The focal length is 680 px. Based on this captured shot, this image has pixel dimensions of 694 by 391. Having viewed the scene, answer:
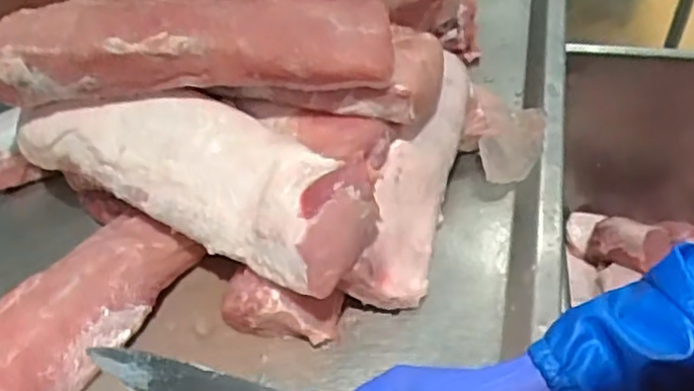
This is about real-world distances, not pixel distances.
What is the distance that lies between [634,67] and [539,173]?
60.8 cm

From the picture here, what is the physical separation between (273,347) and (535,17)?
0.695 meters

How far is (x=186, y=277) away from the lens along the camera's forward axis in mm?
707

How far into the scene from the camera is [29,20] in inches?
27.46

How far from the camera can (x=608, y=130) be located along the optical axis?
52.83 inches

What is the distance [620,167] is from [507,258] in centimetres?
77.0

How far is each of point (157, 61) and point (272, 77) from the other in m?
0.111

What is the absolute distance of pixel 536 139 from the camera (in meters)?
0.822

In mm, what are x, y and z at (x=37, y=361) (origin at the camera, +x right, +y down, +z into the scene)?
(-281, 151, 608)

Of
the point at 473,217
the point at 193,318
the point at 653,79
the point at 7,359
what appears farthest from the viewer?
the point at 653,79

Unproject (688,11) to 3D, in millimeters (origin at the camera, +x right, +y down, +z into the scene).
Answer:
(807, -435, 1654)

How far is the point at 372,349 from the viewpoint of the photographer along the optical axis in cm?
65.6

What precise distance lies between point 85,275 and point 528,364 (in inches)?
17.25

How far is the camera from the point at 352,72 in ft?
2.177

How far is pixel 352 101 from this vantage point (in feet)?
2.286

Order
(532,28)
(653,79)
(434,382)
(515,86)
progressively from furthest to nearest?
(653,79) > (532,28) > (515,86) > (434,382)

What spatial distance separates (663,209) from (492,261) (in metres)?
0.889

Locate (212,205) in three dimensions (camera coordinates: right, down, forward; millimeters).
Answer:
(-130, 9, 656)

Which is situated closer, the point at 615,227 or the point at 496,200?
the point at 496,200

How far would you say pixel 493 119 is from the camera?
825 millimetres

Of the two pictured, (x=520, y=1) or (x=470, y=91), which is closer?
(x=470, y=91)

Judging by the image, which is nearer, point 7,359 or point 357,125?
point 7,359

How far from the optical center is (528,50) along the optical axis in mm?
1021
